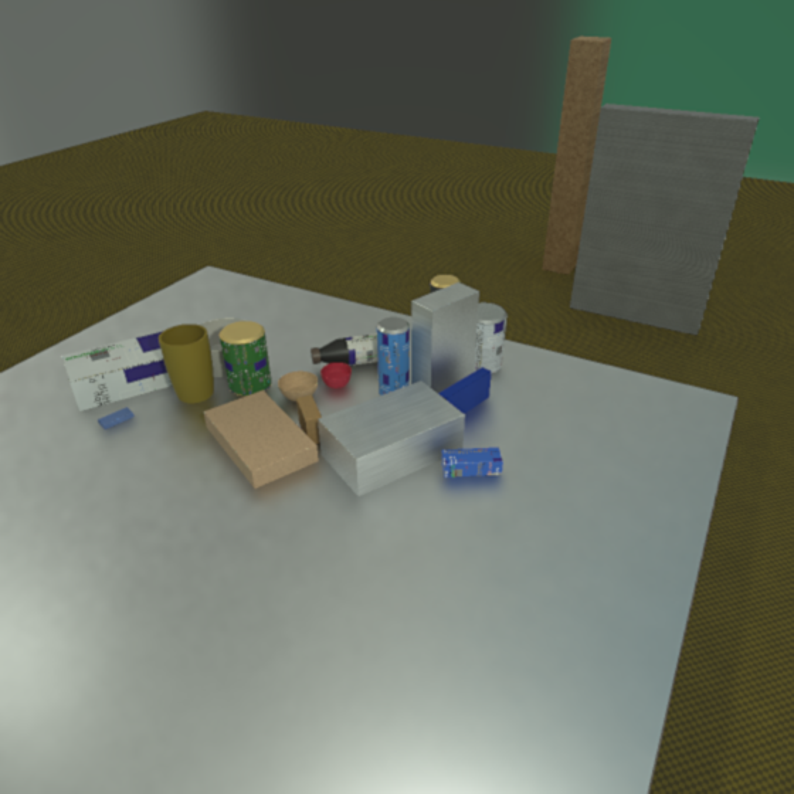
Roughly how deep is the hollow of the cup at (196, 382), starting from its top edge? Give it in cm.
11 cm
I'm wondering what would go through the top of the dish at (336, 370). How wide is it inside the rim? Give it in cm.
5 cm
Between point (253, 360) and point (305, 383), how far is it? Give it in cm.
10 cm
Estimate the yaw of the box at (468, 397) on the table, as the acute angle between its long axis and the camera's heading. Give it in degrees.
45 deg
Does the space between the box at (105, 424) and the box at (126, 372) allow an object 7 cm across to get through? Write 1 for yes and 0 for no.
0
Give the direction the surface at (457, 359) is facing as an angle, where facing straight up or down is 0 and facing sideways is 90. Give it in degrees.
90 deg
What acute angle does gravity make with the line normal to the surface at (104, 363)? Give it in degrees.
0 deg
